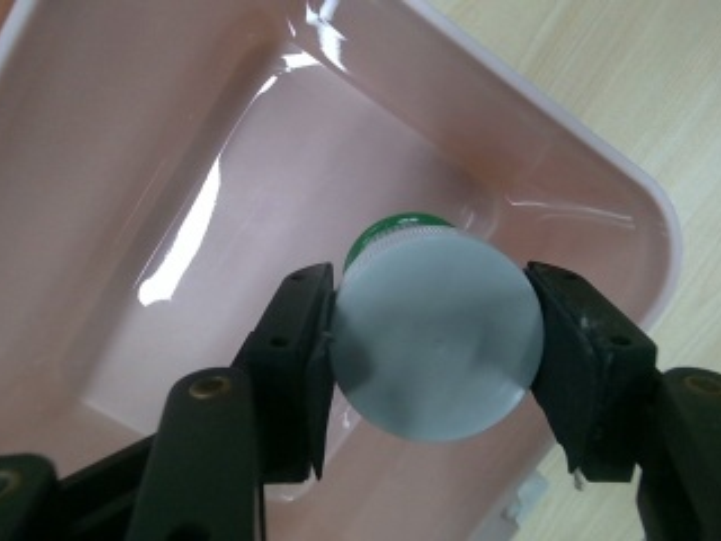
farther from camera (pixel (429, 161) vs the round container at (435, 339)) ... pixel (429, 161)
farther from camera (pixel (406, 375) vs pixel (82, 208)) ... pixel (82, 208)
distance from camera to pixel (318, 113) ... 23 cm
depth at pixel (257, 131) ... 23 cm
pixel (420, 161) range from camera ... 23 cm
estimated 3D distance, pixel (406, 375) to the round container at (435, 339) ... 1 cm
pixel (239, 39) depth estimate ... 22 cm
